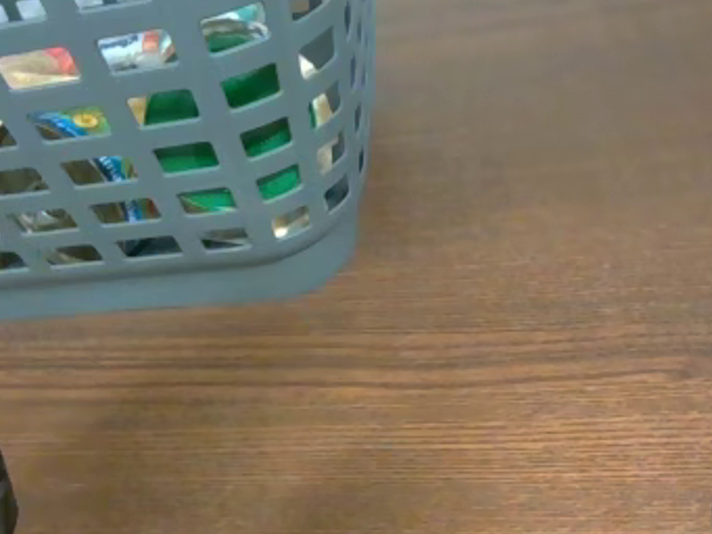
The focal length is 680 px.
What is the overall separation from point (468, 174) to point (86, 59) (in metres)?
0.214

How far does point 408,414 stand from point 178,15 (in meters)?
0.169

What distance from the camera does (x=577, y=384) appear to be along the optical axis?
26.7cm

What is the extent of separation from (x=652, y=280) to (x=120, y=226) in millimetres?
231

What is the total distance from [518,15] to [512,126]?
0.478 feet

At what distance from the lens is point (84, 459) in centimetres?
28.6

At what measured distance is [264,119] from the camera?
0.244 metres

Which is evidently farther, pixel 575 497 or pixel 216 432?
pixel 216 432

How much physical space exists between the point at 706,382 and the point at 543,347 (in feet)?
0.204

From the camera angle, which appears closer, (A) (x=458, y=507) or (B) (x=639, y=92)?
(A) (x=458, y=507)

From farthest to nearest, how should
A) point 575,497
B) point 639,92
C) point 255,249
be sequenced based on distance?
point 639,92
point 255,249
point 575,497

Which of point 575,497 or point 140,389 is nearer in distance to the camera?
point 575,497

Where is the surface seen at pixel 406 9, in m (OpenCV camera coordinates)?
(0.041, -0.208, 0.533)

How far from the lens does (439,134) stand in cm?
40.4

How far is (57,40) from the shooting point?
215 millimetres

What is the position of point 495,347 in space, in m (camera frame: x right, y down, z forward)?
(0.059, 0.034, 0.288)

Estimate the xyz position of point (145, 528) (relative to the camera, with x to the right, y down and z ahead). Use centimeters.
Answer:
(-7.8, 9.7, 25.9)

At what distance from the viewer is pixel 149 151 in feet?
0.821

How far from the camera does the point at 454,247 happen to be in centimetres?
33.4

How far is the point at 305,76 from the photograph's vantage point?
0.798ft

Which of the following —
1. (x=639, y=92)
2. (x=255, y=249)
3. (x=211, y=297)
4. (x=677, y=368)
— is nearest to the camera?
(x=677, y=368)

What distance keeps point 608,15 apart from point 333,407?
35.8 cm

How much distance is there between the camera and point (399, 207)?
14.23 inches
